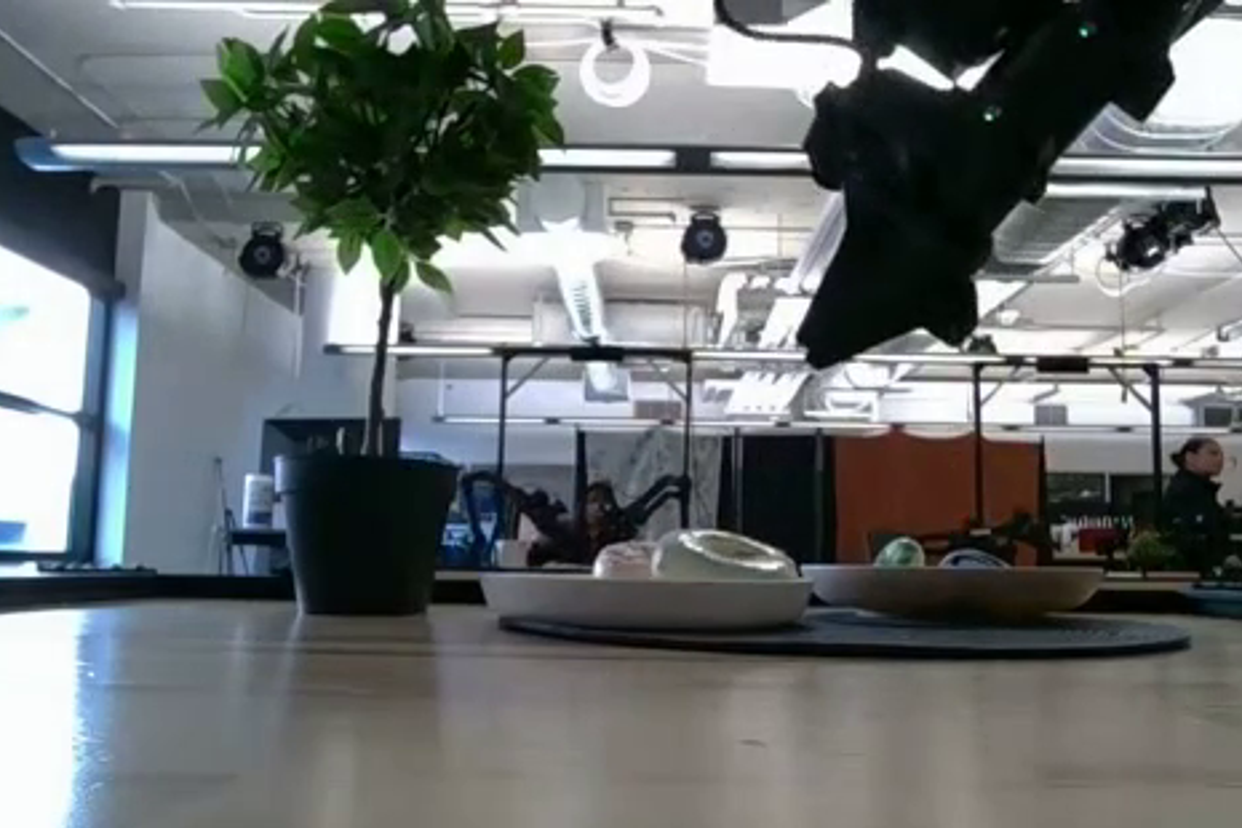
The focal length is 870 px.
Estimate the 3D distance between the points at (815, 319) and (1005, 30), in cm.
18.3
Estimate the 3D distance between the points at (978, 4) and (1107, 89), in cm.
7.4
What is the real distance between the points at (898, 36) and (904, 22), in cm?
0.9
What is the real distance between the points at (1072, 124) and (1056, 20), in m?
0.049
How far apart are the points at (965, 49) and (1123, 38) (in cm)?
7.1
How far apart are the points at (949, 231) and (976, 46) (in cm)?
9.9
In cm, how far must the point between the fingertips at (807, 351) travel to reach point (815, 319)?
2.1
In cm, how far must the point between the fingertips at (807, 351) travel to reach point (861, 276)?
4.6
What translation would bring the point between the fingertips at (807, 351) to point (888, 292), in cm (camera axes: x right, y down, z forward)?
3.2, -2.3, -3.1
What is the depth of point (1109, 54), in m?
0.409
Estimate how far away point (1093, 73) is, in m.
0.410
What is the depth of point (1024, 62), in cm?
41.2
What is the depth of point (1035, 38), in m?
0.415
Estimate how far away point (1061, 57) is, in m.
0.407
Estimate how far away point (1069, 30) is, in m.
0.410
